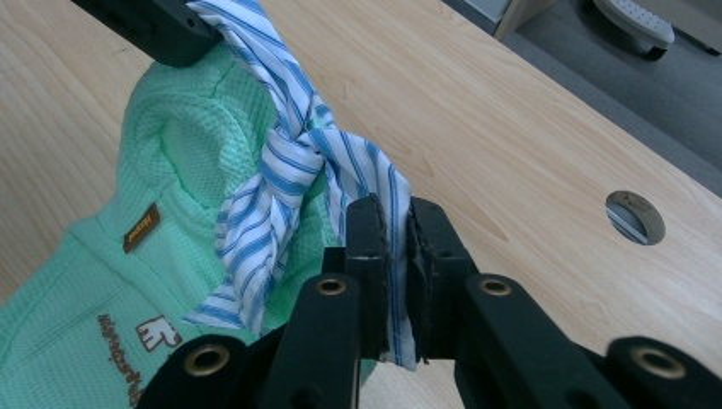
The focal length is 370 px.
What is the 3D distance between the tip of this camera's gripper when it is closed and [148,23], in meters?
0.100

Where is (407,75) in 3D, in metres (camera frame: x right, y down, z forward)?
(0.043, -0.116, 0.335)

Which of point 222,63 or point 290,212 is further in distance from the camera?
point 222,63

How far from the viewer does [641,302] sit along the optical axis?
255mm

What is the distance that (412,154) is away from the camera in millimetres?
291

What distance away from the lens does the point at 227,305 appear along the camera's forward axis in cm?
14.3

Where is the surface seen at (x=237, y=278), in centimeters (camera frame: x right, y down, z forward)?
(-3.3, 2.0, 10.0)

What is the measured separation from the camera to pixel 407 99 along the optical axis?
320 millimetres

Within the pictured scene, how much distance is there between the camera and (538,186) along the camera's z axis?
293 mm

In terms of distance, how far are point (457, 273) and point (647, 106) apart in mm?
1536

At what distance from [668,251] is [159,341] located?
1.149 feet

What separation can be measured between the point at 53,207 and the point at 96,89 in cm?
10.2

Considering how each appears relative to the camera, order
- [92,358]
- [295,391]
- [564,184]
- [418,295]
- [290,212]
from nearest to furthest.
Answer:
[295,391]
[418,295]
[290,212]
[92,358]
[564,184]

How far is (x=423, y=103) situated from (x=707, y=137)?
139.7 centimetres

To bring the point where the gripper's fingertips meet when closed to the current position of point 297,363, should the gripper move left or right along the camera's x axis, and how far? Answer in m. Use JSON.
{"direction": "left", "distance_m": 0.018}

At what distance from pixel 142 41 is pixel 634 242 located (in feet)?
1.093

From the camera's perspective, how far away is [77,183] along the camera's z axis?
239mm

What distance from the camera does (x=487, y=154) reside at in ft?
0.992

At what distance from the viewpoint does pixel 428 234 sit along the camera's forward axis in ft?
0.263

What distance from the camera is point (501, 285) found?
0.069 meters

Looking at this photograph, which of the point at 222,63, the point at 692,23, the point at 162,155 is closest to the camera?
the point at 222,63

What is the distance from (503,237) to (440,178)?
0.063 metres

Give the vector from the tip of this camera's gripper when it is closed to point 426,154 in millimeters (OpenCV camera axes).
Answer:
(44, -46, 181)

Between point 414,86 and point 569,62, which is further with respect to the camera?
point 569,62

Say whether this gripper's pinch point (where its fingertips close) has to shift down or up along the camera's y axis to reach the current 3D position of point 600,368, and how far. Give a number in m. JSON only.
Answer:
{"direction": "down", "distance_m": 0.019}

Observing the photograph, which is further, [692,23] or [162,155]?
[692,23]

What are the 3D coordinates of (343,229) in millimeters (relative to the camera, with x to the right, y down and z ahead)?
(-4, 7, 96)
